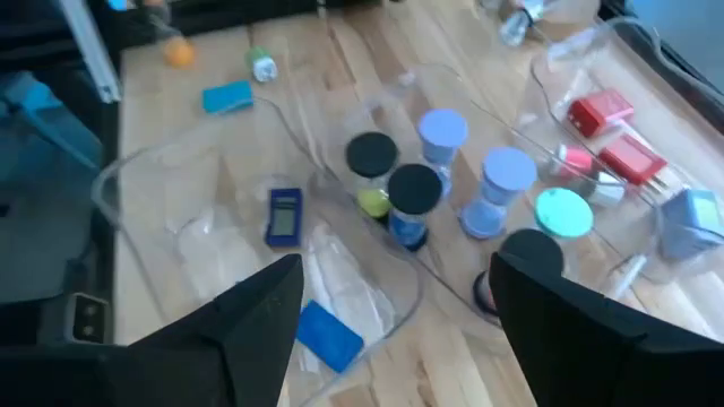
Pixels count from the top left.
the point at (684, 289) camera distance	356 mm.
depth of the point at (430, 17)	583 mm.
the point at (261, 250) depth (from camera)	386 mm.
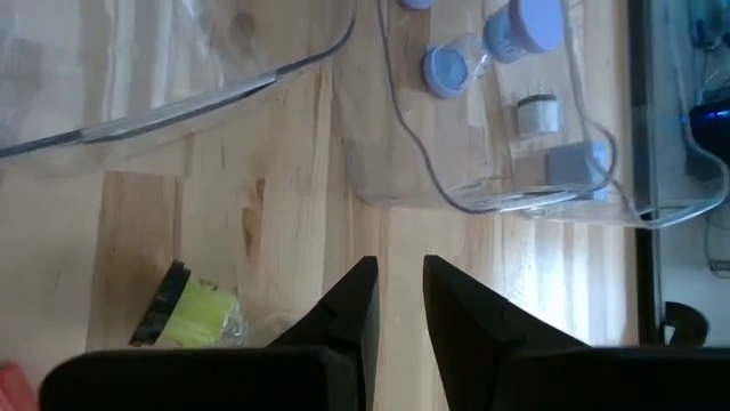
the point at (400, 250) camera distance	291 mm.
depth of the point at (598, 211)	427 mm.
the point at (643, 343) depth (from camera)	448 mm.
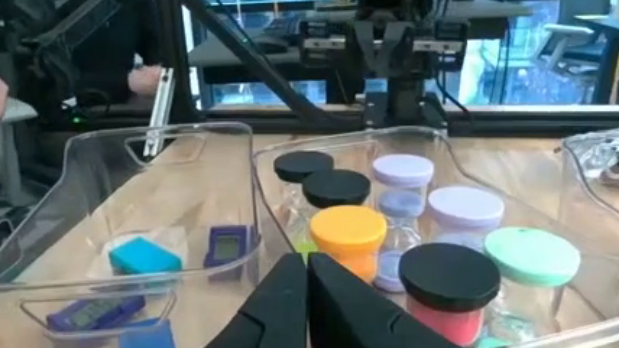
the point at (410, 251) camera distance	240 mm.
depth of the point at (51, 68)	781 mm.
the point at (421, 119) depth (from camera)	720 mm.
